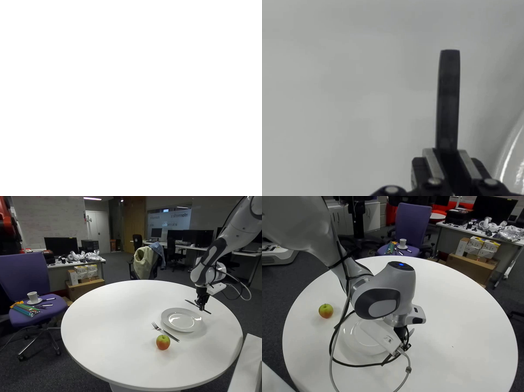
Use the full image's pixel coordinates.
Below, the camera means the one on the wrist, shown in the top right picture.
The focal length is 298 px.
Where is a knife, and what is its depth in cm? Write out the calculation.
Location: (448, 98)
Endpoints: (446, 153), (449, 49)
Span in the image = sqrt((449 - 446)^2 + (153 - 49)^2) = 104 px
Real span ≈ 5.6 cm
Distance = focal length * real span / span in the image = 298 * 5.6 / 104 = 16.0 cm
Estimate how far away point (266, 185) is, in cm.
23.7
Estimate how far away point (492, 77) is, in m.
0.203
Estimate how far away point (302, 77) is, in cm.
21.6
